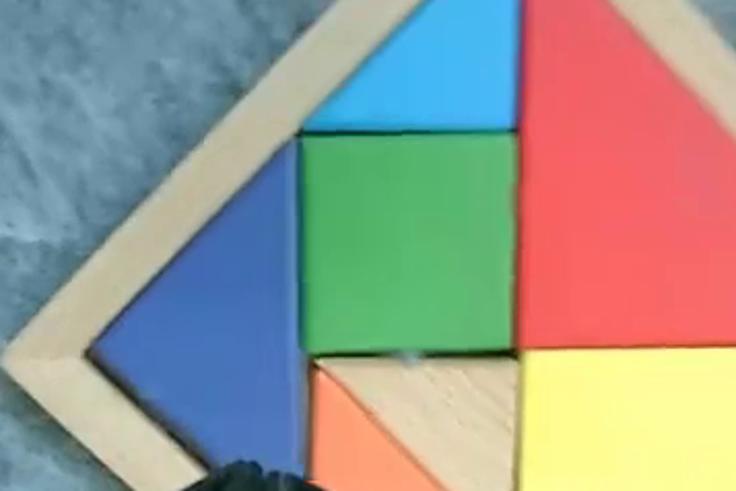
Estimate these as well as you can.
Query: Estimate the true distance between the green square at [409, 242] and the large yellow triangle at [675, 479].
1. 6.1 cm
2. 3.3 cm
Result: 1
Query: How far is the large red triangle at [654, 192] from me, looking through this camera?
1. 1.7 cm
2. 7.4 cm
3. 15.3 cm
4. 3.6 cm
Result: 3
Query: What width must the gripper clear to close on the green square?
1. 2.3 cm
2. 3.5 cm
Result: 2
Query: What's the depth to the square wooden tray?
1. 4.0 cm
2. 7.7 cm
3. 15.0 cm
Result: 3
